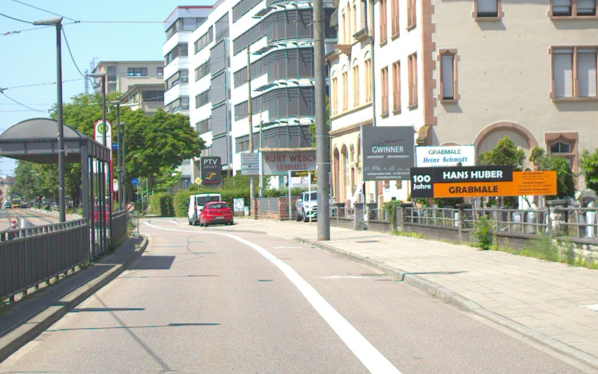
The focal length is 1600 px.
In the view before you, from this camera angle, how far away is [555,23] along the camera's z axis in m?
65.8

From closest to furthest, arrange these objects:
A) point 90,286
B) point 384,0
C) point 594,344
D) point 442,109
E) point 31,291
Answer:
point 594,344 < point 31,291 < point 90,286 < point 442,109 < point 384,0

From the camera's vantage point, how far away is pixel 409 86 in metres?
72.4

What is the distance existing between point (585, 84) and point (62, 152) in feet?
123

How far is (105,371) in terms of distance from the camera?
44.8 ft

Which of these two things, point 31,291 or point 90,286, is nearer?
point 31,291

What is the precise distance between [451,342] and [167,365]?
3.54m

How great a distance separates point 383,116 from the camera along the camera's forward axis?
78881 millimetres

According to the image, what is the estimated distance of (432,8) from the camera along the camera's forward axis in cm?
6595

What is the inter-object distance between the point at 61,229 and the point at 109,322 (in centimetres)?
696

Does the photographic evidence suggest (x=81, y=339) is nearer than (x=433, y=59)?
Yes

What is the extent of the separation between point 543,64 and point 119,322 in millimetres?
48867

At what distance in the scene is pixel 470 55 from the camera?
6539 cm

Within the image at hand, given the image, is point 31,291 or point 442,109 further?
point 442,109

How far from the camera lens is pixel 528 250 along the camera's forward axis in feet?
112

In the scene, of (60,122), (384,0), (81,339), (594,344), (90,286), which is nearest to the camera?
(594,344)

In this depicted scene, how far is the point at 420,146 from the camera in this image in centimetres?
6541

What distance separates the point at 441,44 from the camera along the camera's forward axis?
214 feet

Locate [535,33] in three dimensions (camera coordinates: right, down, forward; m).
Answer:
(9.68, -6.25, 65.75)

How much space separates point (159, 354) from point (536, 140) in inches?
2048

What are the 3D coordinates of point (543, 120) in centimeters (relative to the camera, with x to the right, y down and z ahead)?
(1000, -270, 6579)

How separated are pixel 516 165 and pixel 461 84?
43.5ft

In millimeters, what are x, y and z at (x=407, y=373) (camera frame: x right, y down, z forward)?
(907, 1550, 13380)
